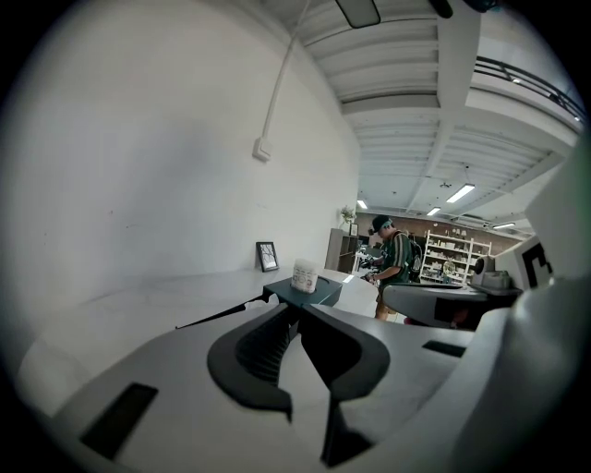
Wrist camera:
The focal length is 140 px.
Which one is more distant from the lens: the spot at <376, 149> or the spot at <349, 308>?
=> the spot at <376, 149>
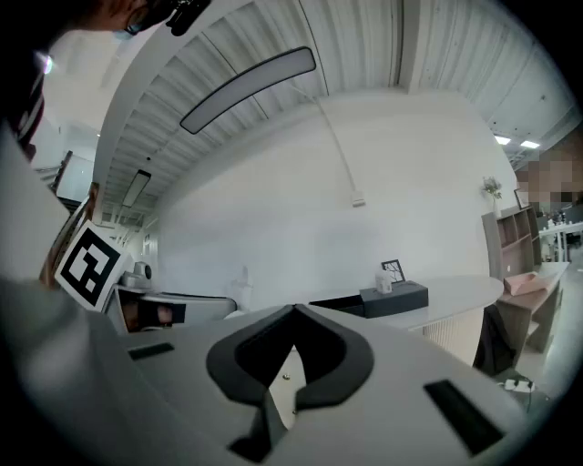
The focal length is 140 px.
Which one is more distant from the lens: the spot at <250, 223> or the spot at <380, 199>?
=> the spot at <250, 223>
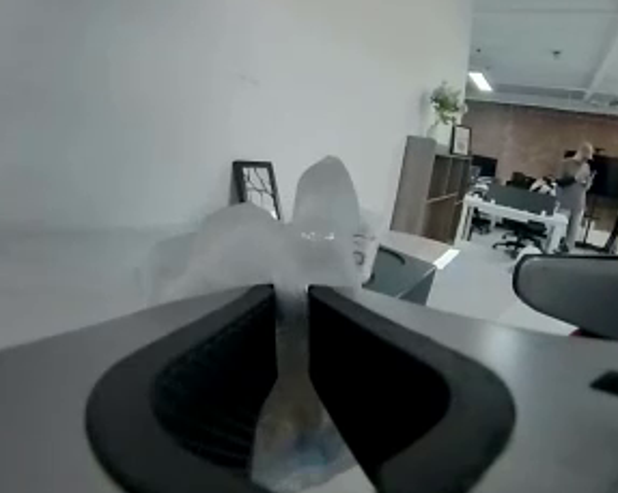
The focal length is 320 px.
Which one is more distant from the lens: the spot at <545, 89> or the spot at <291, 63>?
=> the spot at <545, 89>
